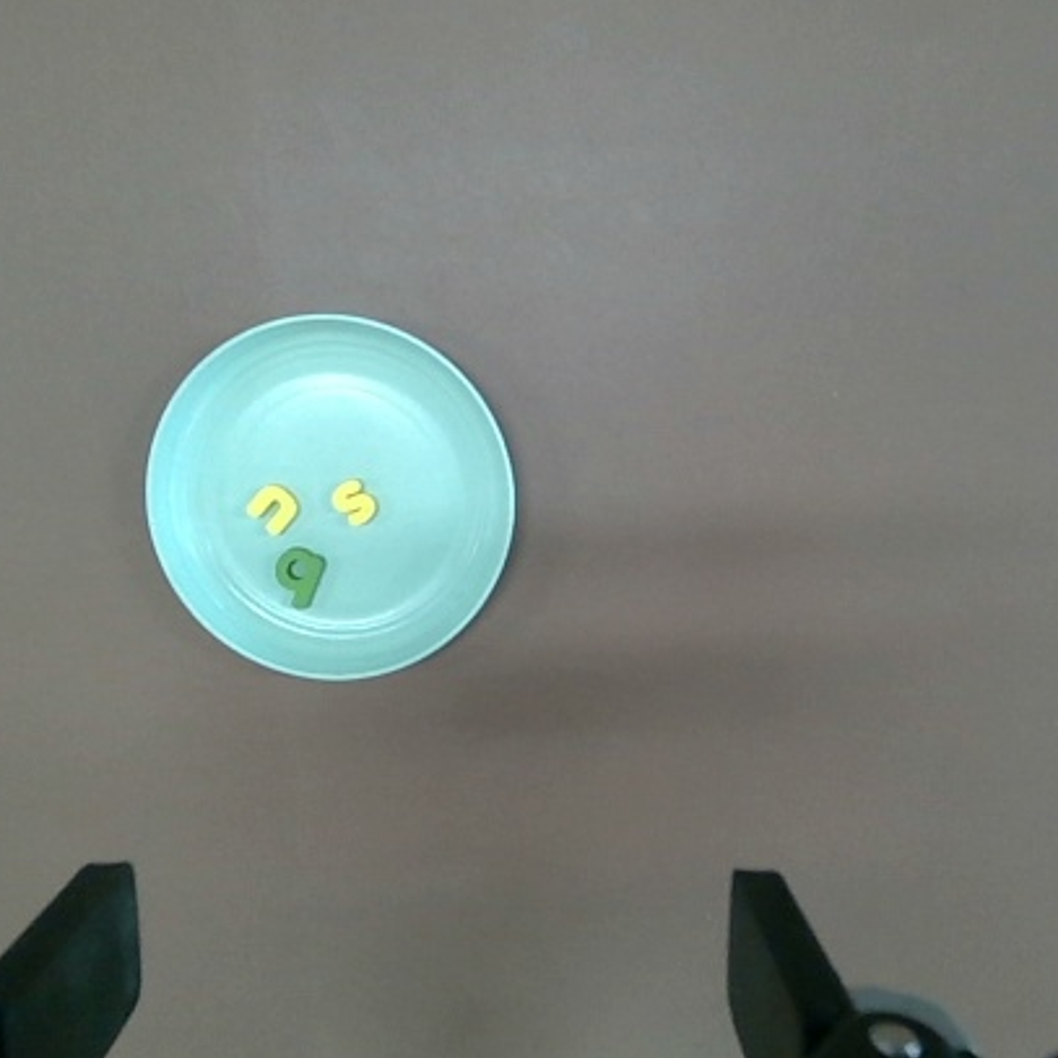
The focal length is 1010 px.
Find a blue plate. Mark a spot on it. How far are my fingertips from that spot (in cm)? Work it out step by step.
Where the fingertips would meet: pixel (444, 895), depth: about 16.4 cm
Blue plate: pixel (328, 471), depth: about 55.7 cm
Forward = object depth - fingertip depth = 55.7 - 16.4 = 39.3 cm
Right of the fingertips: about -9.0 cm
Down from the fingertips: about -9.1 cm
Distance = sqrt(forward^2 + right^2 + down^2) = sqrt(39.3^2 + (-9.0)^2 + (-9.1)^2) = 41.3 cm
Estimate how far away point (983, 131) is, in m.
0.52
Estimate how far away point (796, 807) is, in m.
0.58
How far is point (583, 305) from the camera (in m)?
0.54
